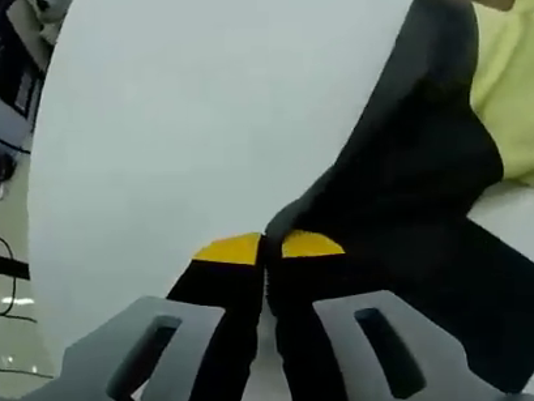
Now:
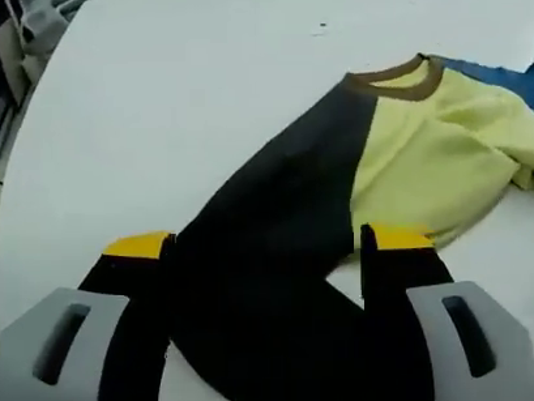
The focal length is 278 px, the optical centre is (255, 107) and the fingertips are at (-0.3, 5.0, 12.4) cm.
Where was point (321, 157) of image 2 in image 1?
[445, 69]
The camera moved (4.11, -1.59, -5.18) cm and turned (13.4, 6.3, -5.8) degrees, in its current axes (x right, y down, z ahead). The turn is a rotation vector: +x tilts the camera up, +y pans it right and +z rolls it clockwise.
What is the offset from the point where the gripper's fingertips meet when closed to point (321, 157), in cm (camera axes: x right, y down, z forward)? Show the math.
Same point in image 1: (445, 69)
Lens distortion: too large to triangulate
Estimated depth: about 21.6 cm
Right of the camera: about 5.3 cm
Down from the camera: about 4.0 cm
From the fingertips = (right, down, depth) - fingertips = (5.3, 4.0, 21.6) - (-0.3, 5.0, 12.4) = (5.6, -1.0, 9.2) cm
Between the fingers? no
